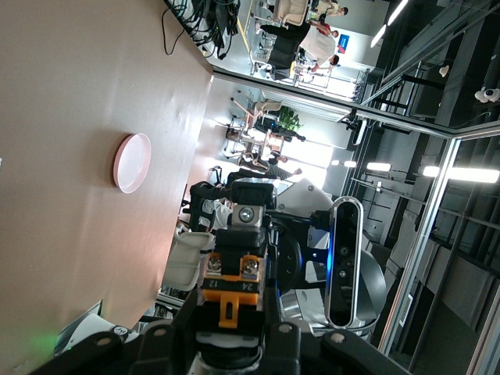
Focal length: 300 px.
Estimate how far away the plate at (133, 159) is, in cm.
91.0
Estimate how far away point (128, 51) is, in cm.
75.3
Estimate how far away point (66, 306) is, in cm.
79.7
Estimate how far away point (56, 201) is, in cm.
65.1
